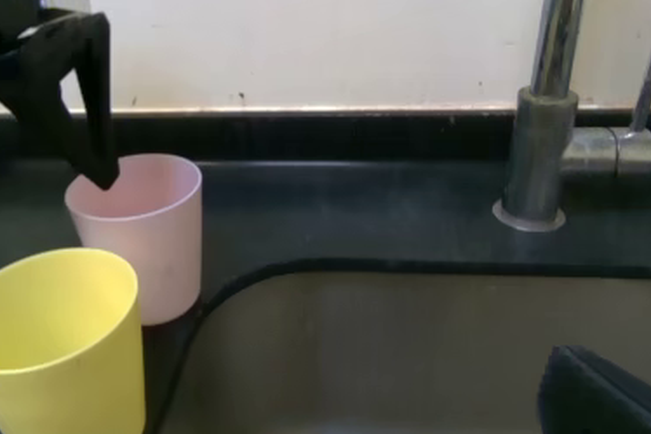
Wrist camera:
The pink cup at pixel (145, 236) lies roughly 21 cm from the fingertips.
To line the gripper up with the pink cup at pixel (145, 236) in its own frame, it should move 7 cm to the left and 10 cm down.
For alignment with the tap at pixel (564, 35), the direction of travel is right.
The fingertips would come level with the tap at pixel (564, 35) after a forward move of 27 cm.
